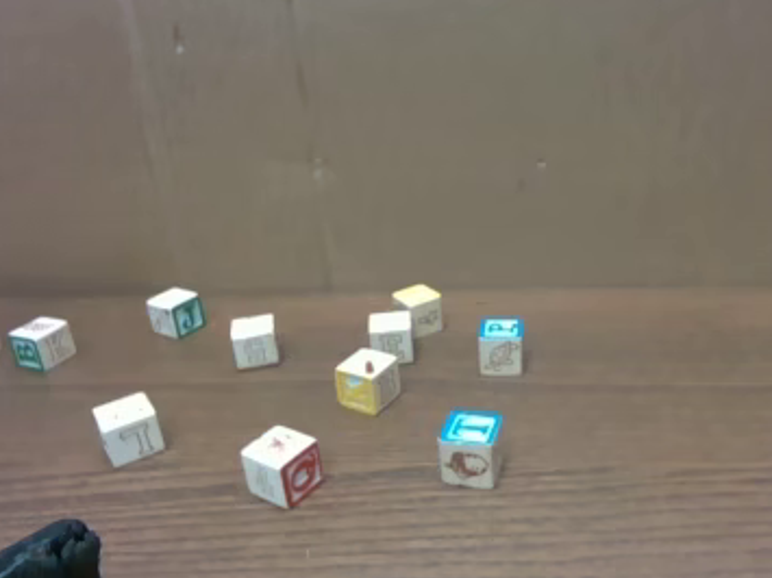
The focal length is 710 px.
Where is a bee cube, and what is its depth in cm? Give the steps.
Location: (468, 448)
Opposite edges: (470, 411), (470, 485)
Apparent span = 485 - 411 = 74 px
True span ≈ 4.1 cm
Depth = focal length * true span / apparent span = 710 * 4.1 / 74 = 39.3 cm
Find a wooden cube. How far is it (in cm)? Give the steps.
Location: (281, 459)
Opposite edges: (250, 491), (316, 441)
Apparent span = sqrt((316 - 250)^2 + (491 - 441)^2) = 83 px
True span ≈ 4.7 cm
Depth = focal length * true span / apparent span = 710 * 4.7 / 83 = 40.2 cm
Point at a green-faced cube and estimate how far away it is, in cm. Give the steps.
Location: (175, 307)
Opposite edges: (153, 324), (202, 300)
Apparent span = sqrt((202 - 153)^2 + (324 - 300)^2) = 55 px
True span ≈ 4.3 cm
Depth = focal length * true span / apparent span = 710 * 4.3 / 55 = 55.5 cm
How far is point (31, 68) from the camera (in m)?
0.596
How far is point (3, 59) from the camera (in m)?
0.596
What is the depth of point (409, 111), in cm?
58.3
